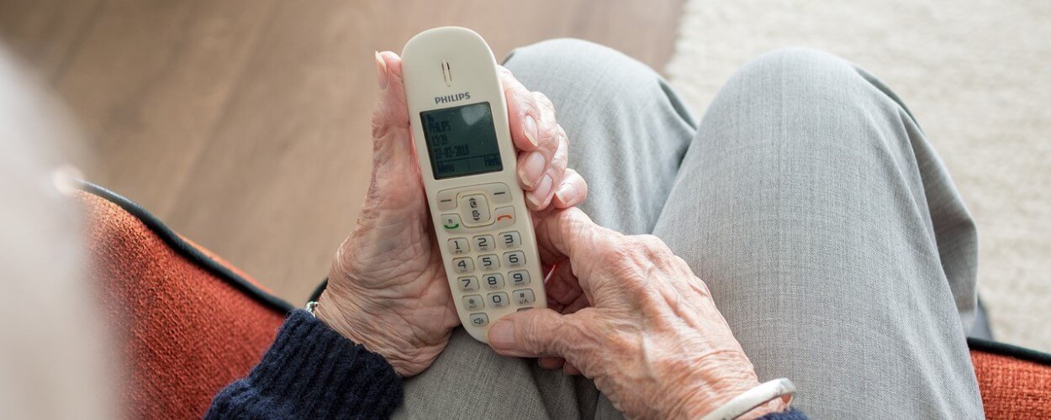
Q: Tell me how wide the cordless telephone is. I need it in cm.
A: Roughly 4.8 centimetres.
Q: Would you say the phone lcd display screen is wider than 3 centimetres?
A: Yes
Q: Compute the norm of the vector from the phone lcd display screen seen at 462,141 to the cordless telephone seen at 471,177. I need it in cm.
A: It comes to 2.0 centimetres.
